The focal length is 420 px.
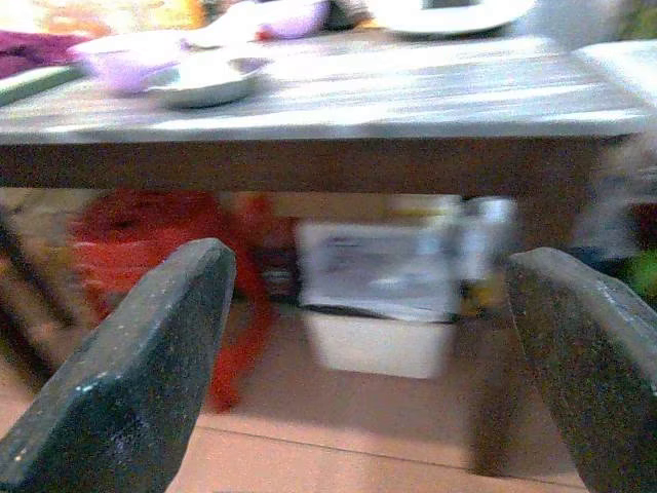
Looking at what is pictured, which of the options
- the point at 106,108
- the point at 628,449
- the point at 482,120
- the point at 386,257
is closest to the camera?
the point at 628,449

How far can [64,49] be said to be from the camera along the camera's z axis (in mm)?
741

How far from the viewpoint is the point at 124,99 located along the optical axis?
57.9 cm

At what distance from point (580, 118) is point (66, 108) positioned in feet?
2.04

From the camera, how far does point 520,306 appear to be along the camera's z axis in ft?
0.31

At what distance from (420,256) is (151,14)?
820 mm

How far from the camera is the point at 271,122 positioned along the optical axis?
16.75 inches

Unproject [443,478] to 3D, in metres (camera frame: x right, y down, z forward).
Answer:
(0.229, 0.462, 0.815)

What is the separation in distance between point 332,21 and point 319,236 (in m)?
0.48

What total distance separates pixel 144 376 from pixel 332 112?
0.40m

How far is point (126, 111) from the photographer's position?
521 mm

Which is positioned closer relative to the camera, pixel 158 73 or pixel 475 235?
pixel 158 73

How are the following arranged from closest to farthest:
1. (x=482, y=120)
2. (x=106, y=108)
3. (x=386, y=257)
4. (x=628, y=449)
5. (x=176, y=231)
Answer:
(x=628, y=449), (x=482, y=120), (x=106, y=108), (x=176, y=231), (x=386, y=257)

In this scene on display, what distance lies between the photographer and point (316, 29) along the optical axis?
34.81 inches

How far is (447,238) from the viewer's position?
969 mm

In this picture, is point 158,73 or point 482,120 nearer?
point 482,120

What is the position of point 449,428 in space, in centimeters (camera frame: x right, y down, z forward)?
(26.0, 39.8, 88.9)

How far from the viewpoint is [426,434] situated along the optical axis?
884mm

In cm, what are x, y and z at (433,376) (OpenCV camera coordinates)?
(25.1, 31.7, 98.4)

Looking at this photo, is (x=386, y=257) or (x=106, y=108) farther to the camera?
(x=386, y=257)

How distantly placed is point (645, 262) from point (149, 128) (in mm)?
890

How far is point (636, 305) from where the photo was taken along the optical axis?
0.227ft

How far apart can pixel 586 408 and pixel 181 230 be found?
31.48 inches
